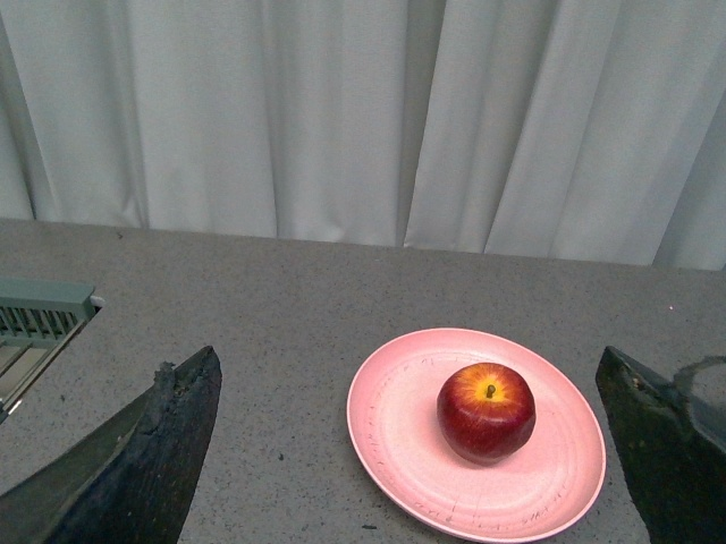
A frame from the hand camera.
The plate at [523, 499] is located 330mm from the end effector's fingertips.
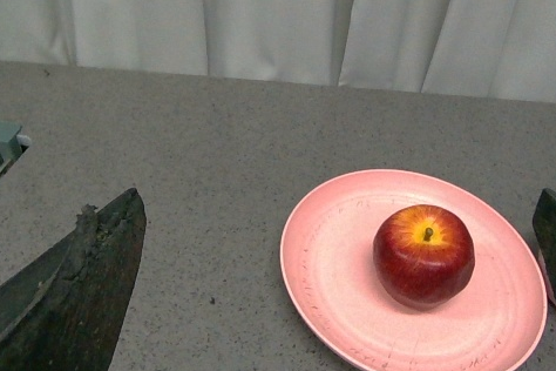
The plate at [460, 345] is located 334mm from the end effector's fingertips.
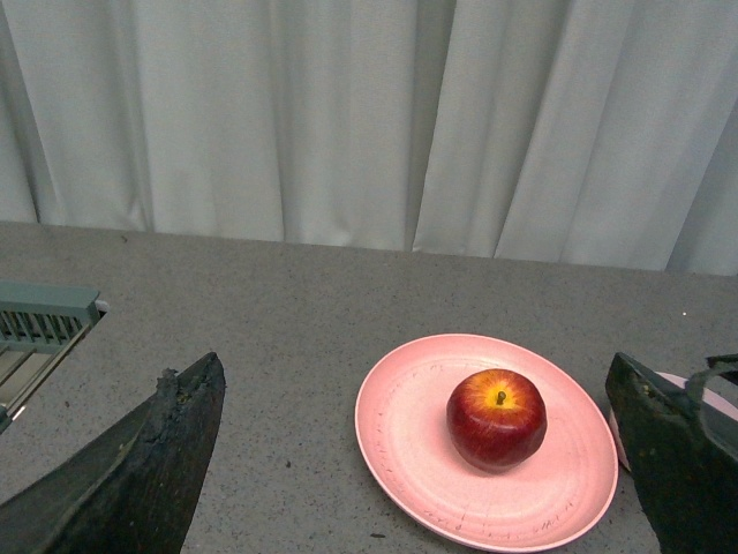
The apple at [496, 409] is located 288mm from the end effector's fingertips.
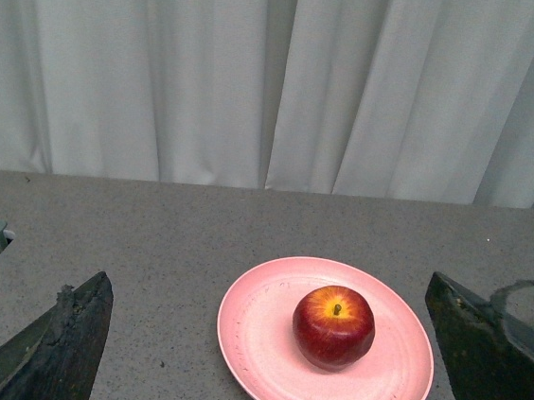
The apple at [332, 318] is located 285mm from the end effector's fingertips.
